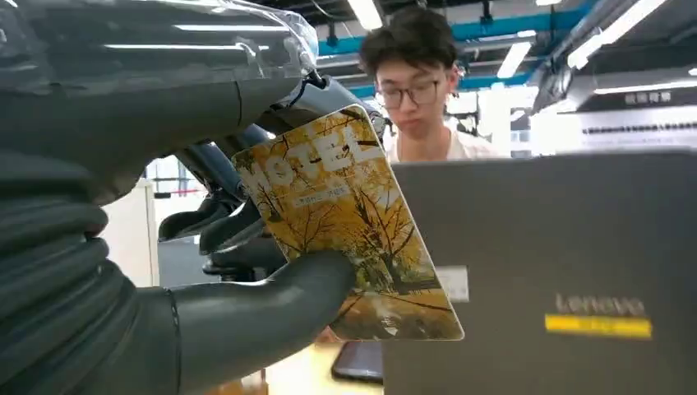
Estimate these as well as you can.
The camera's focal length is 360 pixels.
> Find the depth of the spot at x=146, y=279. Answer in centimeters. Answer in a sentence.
The distance from the camera to the spot at x=146, y=279 is 60.6 centimeters.
